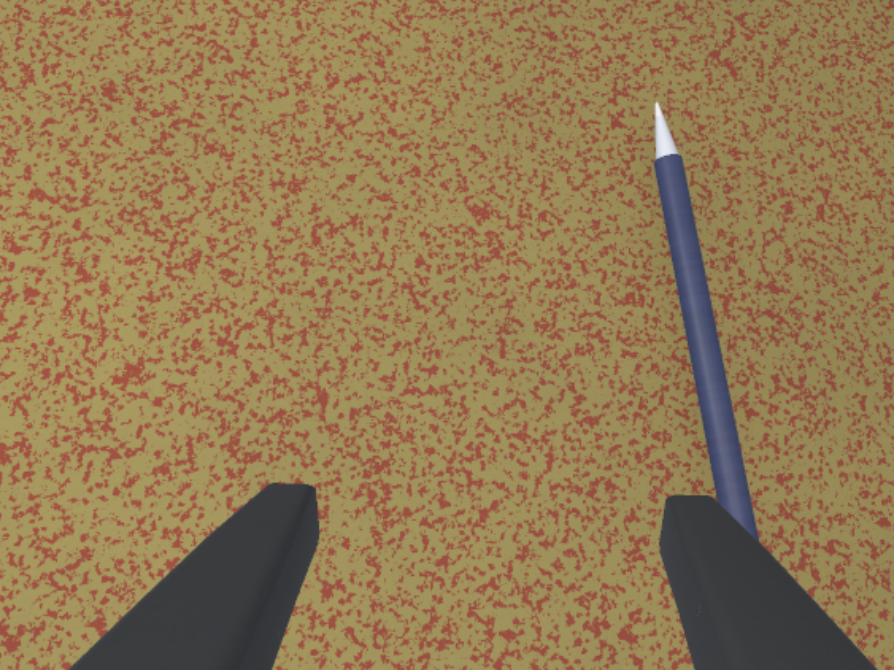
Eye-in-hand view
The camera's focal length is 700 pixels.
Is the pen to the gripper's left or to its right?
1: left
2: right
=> 2: right
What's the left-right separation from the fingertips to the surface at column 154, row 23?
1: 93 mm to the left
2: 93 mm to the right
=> 1: 93 mm to the left
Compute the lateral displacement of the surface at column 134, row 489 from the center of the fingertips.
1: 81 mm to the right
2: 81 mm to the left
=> 2: 81 mm to the left
